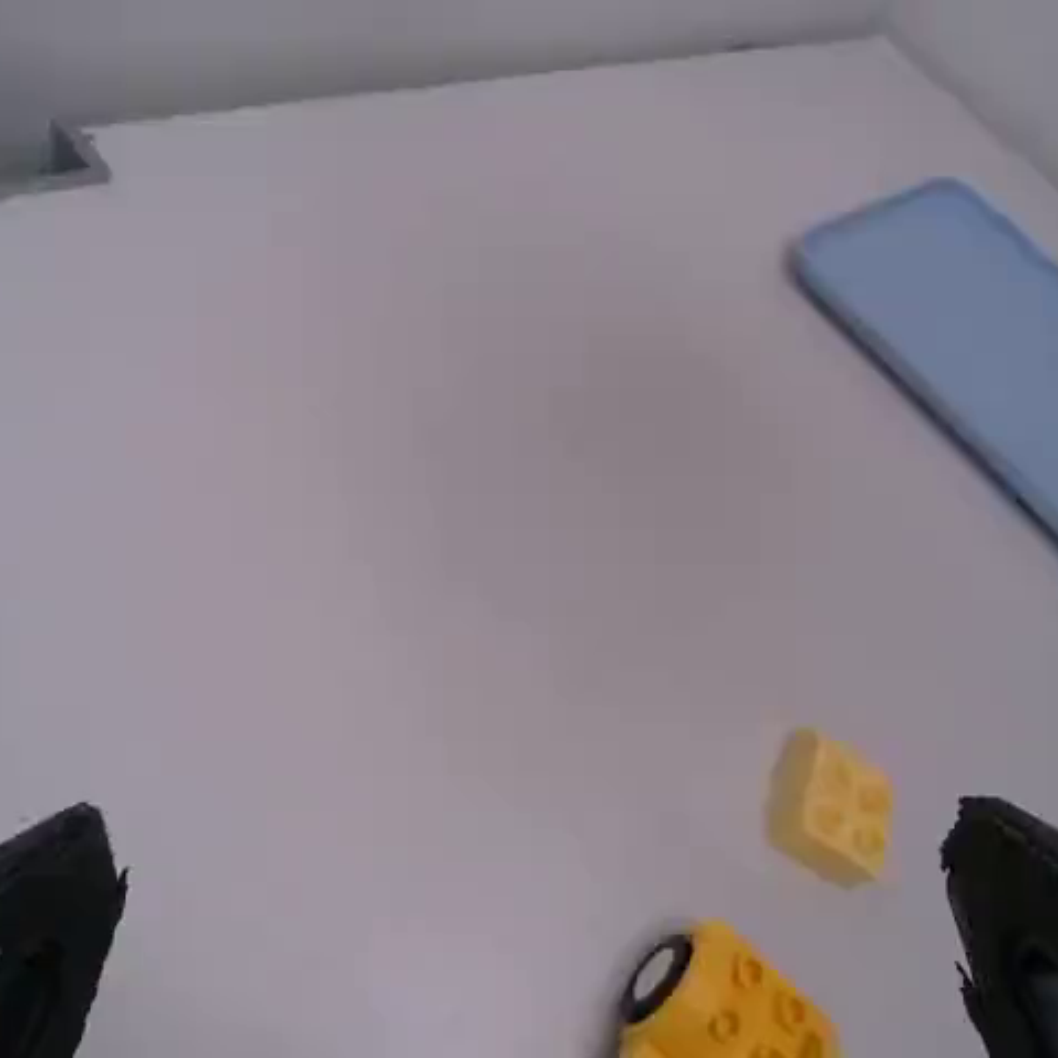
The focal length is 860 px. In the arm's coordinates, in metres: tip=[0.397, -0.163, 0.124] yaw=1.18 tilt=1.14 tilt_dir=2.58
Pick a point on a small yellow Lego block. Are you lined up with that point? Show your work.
Small yellow Lego block: at (829, 799)
Going straight down, the gripper lands at: (316, 1038)
Gap right in the image ≈ 0.161 m
Gap up in the image ≈ 0.077 m
Image right, in the arm's axes = (cos(yaw), sin(yaw)) = (cos(1.18), sin(1.18)) = (0.381, 0.925)
Image up, in the arm's axes = (-sin(yaw), cos(yaw)) = (-0.925, 0.381)
Move = gap right · image right + gap up · image up = 0.161 · (0.381, 0.925) + 0.077 · (-0.925, 0.381) = (-0.010, 0.178) m
Target = tip + move = (0.397, -0.163) + (-0.010, 0.178) = (0.387, 0.015) m
Distance to move = √((-0.010)² + 0.178²) = 0.178 m
Lined up (within 0.02 m)? 0.178 ≥ 0.02, so no
